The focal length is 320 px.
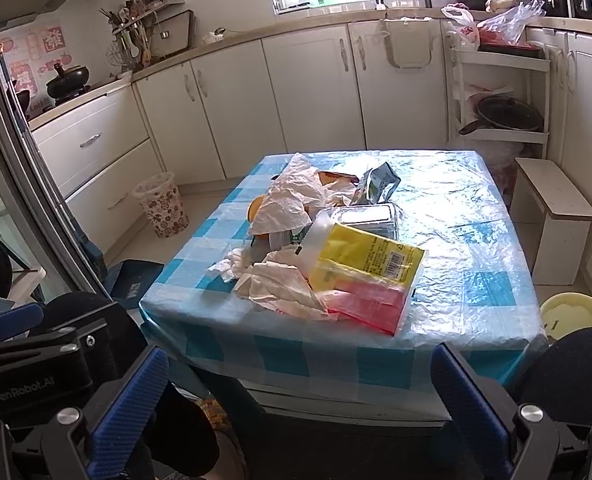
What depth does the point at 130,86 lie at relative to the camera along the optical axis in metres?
1.391

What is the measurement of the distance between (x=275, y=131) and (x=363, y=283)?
1250mm

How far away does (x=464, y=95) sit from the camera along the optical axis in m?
0.952

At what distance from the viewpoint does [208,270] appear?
43.6 centimetres

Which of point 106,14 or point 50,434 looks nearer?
point 50,434

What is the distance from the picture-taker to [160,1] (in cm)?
144.4

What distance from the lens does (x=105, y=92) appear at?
1.241 m

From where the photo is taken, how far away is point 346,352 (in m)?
0.301

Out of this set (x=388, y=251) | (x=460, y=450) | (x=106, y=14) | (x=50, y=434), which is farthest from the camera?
(x=106, y=14)

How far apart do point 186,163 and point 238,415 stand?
4.604ft

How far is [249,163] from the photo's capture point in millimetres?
1578

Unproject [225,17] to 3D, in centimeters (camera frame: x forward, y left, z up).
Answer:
(157.4, 42.4, 135.7)

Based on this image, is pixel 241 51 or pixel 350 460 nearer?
pixel 350 460

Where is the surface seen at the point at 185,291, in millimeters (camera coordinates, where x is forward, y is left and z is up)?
(409, 149, -68)

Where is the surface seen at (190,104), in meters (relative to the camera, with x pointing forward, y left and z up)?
(1.436, 0.522, 0.678)

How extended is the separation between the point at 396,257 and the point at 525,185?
93.6 cm

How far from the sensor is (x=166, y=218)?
140.3 centimetres

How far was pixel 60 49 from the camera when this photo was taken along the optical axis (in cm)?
132.1

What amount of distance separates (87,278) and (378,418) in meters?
0.718

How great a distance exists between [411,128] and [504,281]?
1.106m

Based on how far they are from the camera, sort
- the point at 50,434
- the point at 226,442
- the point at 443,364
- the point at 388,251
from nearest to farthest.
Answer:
the point at 50,434, the point at 443,364, the point at 388,251, the point at 226,442

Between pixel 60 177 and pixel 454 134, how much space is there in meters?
1.615

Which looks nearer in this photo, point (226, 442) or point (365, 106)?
point (226, 442)
